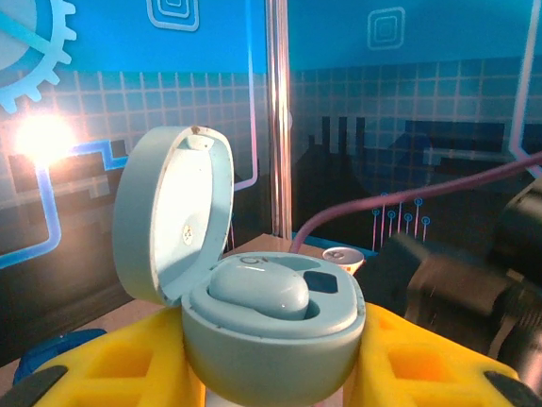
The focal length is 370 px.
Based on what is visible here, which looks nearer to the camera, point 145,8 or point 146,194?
point 146,194

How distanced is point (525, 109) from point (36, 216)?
2.635ft

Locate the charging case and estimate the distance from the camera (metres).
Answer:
(270, 342), 0.062 metres

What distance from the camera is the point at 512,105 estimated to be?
0.630 metres

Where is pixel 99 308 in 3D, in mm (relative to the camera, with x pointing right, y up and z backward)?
(-295, -180, -629)

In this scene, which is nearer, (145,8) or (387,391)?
(387,391)

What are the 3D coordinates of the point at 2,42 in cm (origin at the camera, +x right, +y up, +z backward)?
(-35.0, 20.9, -46.5)

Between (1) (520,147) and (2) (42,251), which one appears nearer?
(2) (42,251)

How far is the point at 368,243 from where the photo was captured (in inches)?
34.18

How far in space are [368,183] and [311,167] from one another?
14.9 cm

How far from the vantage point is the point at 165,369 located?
2.45 inches

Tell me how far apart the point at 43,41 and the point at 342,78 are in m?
0.566

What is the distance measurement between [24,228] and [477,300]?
0.566 meters

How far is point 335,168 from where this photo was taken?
872 millimetres

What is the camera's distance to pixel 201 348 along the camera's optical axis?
69 mm

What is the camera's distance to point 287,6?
83.2 centimetres

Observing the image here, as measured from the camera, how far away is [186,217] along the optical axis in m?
0.092

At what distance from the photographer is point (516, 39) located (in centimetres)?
60.4
